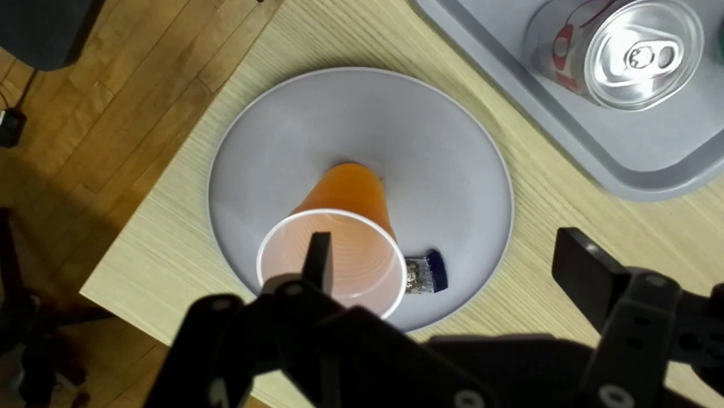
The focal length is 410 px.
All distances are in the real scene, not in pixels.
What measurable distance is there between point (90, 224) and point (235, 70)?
1.231 meters

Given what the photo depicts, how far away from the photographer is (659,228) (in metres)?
0.361

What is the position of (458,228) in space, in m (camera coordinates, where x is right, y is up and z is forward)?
(0.082, -0.026, 0.368)

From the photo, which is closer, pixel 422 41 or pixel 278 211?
pixel 422 41

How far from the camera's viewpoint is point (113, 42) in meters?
1.031

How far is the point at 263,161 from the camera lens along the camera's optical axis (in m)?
0.351

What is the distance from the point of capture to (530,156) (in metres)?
0.339

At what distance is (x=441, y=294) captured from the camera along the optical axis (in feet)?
1.307

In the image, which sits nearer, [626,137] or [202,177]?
[626,137]

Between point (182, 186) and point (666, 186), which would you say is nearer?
point (666, 186)

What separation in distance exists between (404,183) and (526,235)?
122 millimetres

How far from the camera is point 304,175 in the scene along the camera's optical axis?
14.02 inches

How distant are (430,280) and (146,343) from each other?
1473 mm

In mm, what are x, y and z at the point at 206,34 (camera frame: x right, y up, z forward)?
(-391, 403, 1009)

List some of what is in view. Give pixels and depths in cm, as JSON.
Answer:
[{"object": "round grey plate", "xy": [447, 142], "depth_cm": 33.2}, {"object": "orange cup", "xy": [353, 190], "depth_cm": 28.0}]

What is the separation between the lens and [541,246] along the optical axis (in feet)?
1.234

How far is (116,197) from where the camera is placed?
1235 mm

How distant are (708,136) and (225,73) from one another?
99.7 cm
